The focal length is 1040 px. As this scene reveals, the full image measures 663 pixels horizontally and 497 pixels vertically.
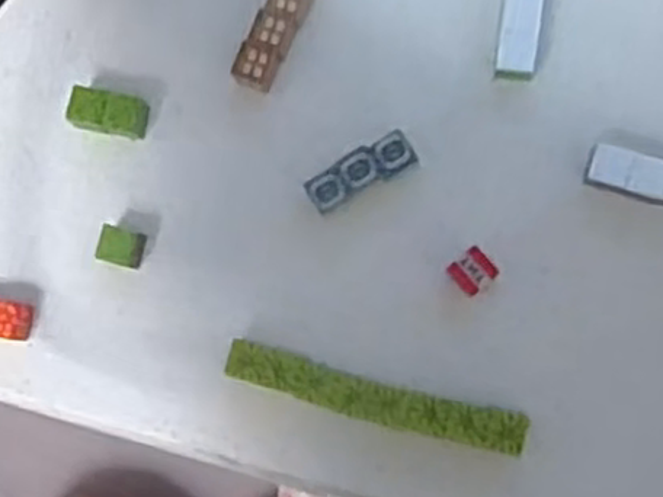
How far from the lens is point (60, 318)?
1.959 ft

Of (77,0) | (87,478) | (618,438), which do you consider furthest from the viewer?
(87,478)

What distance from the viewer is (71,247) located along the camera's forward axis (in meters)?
0.598

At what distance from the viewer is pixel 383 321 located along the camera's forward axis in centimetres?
57.8

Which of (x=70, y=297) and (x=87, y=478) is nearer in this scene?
(x=70, y=297)

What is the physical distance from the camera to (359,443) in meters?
0.571

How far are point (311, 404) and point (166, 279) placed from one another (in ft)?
0.359

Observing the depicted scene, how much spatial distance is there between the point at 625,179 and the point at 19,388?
0.358 m

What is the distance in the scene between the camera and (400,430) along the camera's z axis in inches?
22.22

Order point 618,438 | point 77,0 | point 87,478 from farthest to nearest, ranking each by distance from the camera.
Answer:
point 87,478 > point 77,0 > point 618,438

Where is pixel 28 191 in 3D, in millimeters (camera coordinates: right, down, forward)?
(-179, -34, 606)

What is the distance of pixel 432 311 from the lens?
1.884 ft

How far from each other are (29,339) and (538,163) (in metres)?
0.305

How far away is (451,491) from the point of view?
1.848 ft

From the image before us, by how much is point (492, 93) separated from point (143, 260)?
217mm

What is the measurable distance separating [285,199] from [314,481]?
0.518ft

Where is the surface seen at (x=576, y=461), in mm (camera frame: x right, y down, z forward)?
(129, 112, 552)

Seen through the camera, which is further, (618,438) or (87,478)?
(87,478)

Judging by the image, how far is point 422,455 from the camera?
22.34 inches

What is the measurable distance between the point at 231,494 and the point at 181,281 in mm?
298

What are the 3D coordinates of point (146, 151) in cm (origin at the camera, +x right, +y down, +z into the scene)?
(-10.8, -5.6, 60.1)

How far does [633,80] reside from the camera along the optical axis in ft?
1.881
